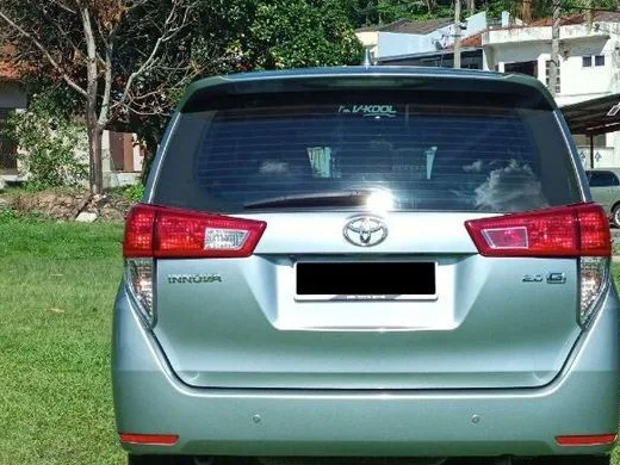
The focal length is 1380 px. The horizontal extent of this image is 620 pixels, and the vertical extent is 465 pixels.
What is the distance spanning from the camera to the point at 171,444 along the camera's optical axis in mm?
4721

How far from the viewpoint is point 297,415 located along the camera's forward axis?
4609 mm

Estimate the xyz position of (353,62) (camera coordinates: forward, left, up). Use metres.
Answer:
(38.04, -1.20, 4.69)

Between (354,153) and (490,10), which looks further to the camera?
(490,10)

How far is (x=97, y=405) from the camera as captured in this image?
8345 mm

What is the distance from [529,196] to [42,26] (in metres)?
31.0

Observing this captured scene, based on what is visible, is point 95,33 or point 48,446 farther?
point 95,33

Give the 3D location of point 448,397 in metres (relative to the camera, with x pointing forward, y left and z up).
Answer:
(4.56, -0.46, -0.55)

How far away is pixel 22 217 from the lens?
3102cm

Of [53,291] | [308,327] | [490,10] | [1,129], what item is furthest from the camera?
[490,10]

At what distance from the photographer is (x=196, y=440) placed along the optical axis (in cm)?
469

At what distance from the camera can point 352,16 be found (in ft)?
238

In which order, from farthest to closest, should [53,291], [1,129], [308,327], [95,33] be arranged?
[1,129], [95,33], [53,291], [308,327]

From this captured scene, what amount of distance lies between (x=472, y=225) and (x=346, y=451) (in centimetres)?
87

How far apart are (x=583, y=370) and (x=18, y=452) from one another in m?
3.45

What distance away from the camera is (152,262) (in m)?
4.77

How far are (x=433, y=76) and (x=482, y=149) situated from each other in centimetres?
33

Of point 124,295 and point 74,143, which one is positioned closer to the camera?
point 124,295

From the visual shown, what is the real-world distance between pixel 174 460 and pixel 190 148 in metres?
1.17

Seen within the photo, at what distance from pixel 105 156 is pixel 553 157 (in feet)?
128

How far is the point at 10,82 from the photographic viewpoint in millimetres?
45351

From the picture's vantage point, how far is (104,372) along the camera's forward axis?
9.70 m

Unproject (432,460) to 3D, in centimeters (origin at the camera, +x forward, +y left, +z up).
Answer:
(477, -42, -79)
